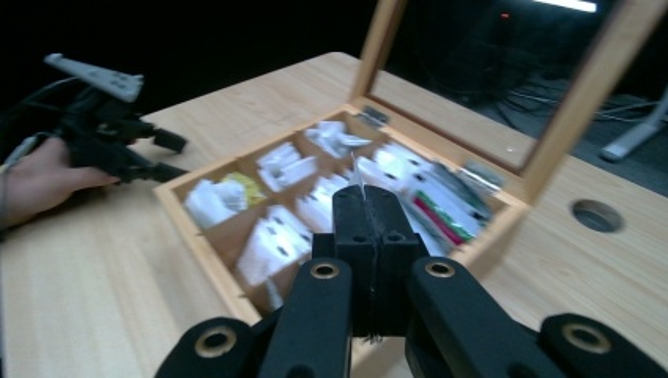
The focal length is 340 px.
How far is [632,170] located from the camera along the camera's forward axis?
1.393 metres

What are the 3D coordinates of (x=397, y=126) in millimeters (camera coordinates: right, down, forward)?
(68, -65, 360)

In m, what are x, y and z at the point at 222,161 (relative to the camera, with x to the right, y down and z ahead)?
(-0.107, -0.026, 0.332)

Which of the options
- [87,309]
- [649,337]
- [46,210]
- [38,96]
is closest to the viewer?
[649,337]

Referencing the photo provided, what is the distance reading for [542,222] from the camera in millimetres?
359

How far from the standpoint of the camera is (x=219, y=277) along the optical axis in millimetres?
237

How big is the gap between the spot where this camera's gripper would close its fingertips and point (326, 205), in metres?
0.173

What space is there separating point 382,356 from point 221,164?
220 mm

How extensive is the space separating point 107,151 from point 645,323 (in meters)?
0.515

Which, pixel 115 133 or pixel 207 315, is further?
pixel 115 133

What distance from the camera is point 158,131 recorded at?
44.1cm

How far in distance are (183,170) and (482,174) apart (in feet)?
1.061

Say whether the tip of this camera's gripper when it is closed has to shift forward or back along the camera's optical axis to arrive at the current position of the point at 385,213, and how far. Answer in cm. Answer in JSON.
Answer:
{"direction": "back", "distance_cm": 2.0}

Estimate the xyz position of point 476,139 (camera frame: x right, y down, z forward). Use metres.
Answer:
(0.132, -0.045, 0.314)

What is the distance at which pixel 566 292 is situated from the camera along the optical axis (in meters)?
0.300

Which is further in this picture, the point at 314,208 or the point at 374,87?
the point at 374,87

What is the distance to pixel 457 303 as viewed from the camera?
0.198 feet

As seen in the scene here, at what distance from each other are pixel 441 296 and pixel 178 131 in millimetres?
524

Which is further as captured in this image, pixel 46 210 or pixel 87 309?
pixel 46 210

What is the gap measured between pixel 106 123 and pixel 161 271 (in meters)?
0.167

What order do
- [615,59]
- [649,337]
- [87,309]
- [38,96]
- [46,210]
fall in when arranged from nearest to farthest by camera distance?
1. [615,59]
2. [649,337]
3. [87,309]
4. [38,96]
5. [46,210]

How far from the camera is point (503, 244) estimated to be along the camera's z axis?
0.950ft

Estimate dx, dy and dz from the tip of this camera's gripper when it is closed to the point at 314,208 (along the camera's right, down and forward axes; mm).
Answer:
(-24, 10, 169)

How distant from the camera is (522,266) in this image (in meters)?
0.320

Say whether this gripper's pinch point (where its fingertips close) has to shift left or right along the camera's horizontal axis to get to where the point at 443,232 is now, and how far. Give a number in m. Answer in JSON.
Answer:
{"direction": "right", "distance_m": 0.075}

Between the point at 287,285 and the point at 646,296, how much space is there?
1.012 ft

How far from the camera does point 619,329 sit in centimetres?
27.5
